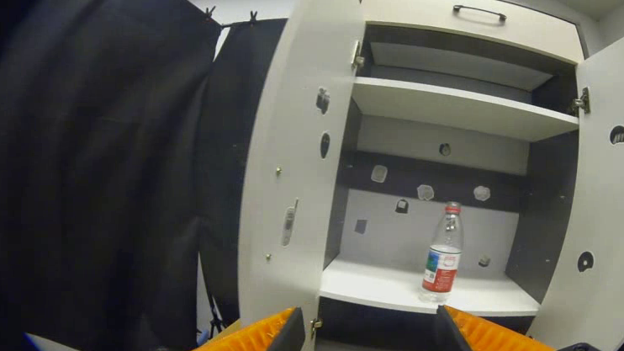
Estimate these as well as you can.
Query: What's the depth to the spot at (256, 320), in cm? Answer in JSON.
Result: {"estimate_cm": 26.1}
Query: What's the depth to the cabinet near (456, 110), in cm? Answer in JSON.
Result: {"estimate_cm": 51.8}
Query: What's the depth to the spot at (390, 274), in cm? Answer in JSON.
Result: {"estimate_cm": 60.7}
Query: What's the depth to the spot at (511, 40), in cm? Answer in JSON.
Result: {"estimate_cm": 36.0}
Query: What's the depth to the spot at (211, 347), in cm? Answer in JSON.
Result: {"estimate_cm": 9.1}
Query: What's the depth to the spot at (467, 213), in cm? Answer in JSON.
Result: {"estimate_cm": 65.5}
